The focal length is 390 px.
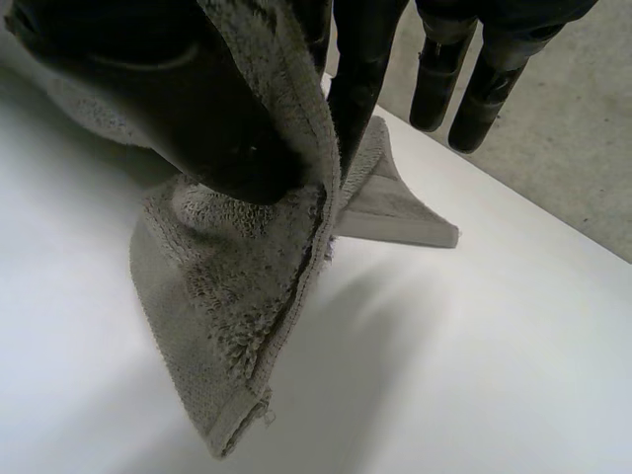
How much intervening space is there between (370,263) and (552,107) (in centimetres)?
39.6

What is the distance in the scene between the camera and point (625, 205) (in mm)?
518

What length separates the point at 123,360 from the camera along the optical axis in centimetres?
22.0

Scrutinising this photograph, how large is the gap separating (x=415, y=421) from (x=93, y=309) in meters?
0.215

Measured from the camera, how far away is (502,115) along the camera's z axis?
0.575 meters

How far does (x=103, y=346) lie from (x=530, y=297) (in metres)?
0.380

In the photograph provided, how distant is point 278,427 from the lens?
8.73 inches

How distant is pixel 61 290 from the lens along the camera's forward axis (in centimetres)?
23.8

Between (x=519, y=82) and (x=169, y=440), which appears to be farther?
(x=519, y=82)

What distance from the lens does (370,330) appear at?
0.293m

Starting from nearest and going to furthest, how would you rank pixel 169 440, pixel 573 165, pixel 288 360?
pixel 169 440, pixel 288 360, pixel 573 165

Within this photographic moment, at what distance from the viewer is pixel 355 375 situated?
0.261 metres

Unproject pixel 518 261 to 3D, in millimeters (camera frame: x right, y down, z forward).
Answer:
(231, 31, 434)

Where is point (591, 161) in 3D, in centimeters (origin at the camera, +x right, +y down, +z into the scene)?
(38.1, -9.9, 52.7)

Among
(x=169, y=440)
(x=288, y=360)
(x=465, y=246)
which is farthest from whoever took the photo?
(x=465, y=246)

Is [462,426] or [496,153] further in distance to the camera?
[496,153]

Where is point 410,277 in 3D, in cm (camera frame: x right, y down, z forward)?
(8.8, 4.0, 35.0)

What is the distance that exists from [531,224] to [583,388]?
246mm

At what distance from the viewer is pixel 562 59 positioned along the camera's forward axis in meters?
0.516

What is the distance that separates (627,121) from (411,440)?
1.659 feet

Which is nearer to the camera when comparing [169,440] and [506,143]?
[169,440]

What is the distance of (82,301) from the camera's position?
23.7 centimetres
